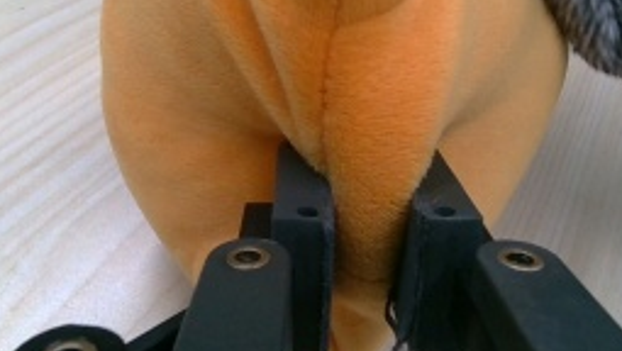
[INFO] depth at the orange plush toy at pixel (328,67) (inches): 3
[INFO] lens-to-spot at (398,103) distance (inches): 3
[INFO] distance from camera to the spot at (398,10) (inches): 3
[INFO] the spot at (418,303) camera distance (inches): 3
[INFO] the spot at (418,6) distance from viewpoint (inches): 3
[INFO] distance camera to the spot at (457,171) (inches): 4
